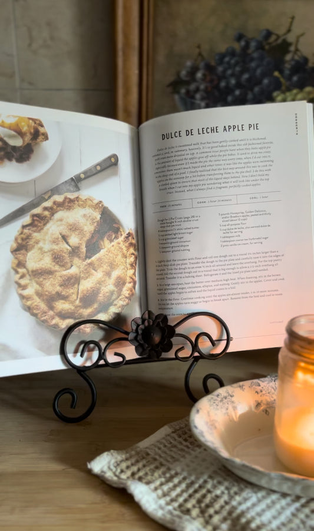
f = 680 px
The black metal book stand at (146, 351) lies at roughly 0.707 meters from the camera.
